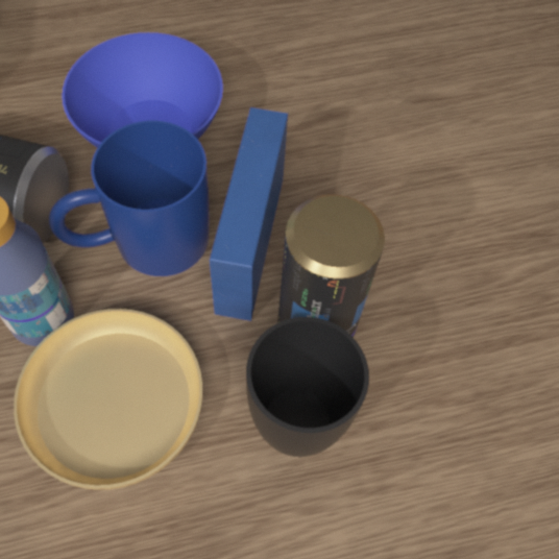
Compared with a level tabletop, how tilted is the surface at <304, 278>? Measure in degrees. approx. 90°
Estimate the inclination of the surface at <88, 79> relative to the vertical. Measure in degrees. approx. 25°
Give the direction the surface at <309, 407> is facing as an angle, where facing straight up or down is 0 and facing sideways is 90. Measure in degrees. approx. 0°
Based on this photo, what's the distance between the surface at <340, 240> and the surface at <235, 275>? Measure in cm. approx. 9 centimeters
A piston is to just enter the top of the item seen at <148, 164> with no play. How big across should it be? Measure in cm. approx. 7 centimeters
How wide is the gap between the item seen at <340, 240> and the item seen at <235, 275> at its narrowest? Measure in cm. approx. 2 centimeters
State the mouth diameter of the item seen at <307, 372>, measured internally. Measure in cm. approx. 6 centimeters
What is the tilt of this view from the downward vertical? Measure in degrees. approx. 29°
